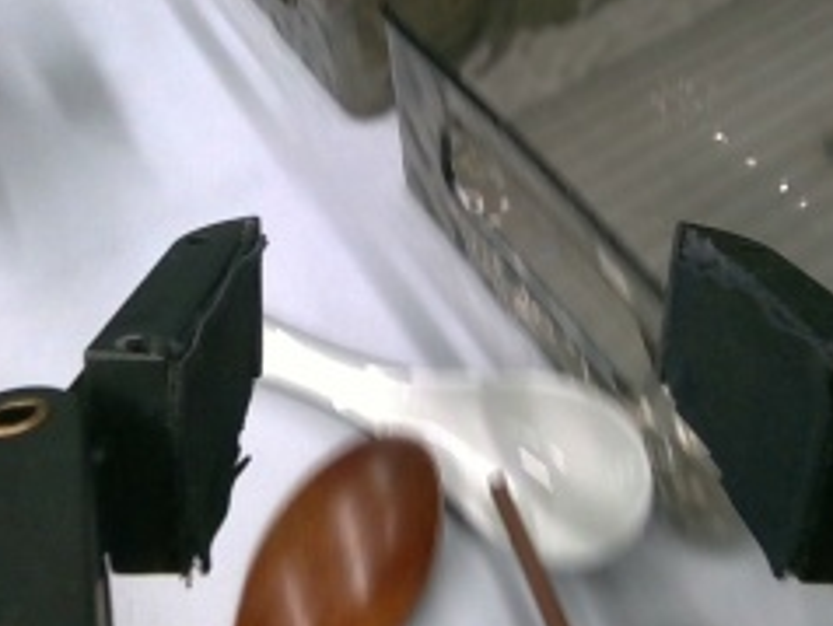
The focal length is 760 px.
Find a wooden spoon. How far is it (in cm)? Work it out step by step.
Pixel: (348, 540)
Edge pixels: (264, 536), (439, 536)
Size in pixels = 439 − 264 = 175 px
Real size ≈ 4.3 cm
Distance = focal length × real size / size in pixels = 760 × 4.3 / 175 = 18.7 cm
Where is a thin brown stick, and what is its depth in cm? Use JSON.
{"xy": [523, 554], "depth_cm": 17.7}
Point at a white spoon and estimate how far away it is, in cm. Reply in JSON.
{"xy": [470, 428], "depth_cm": 19.7}
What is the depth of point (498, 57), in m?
0.260
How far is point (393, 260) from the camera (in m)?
0.246
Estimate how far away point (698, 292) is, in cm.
9.3
